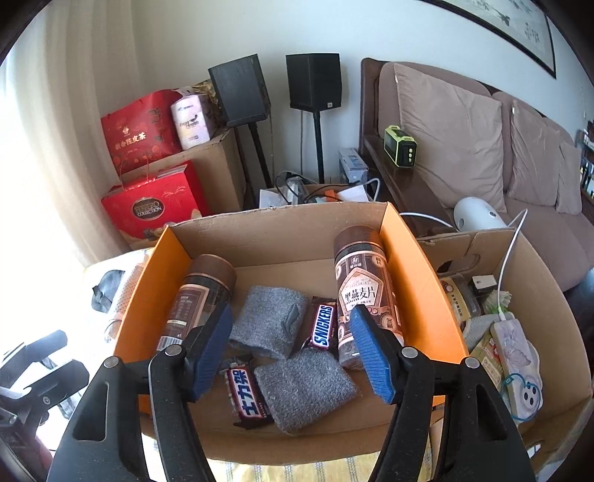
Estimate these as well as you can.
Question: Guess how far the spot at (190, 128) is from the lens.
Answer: Roughly 569 mm from the viewpoint.

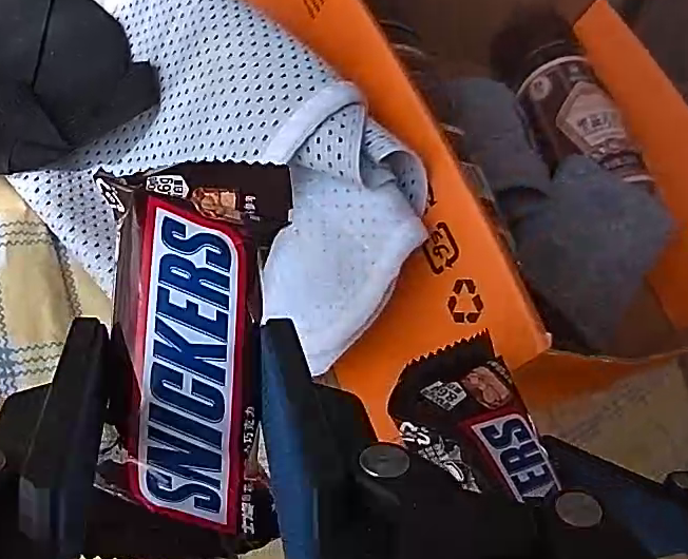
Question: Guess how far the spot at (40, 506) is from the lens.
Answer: Roughly 71 mm from the viewpoint.

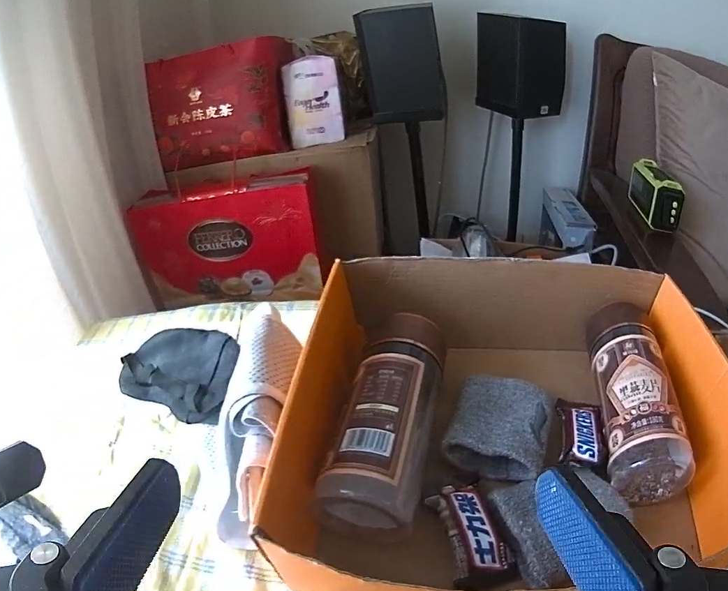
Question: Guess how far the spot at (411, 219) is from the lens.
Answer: Roughly 1016 mm from the viewpoint.

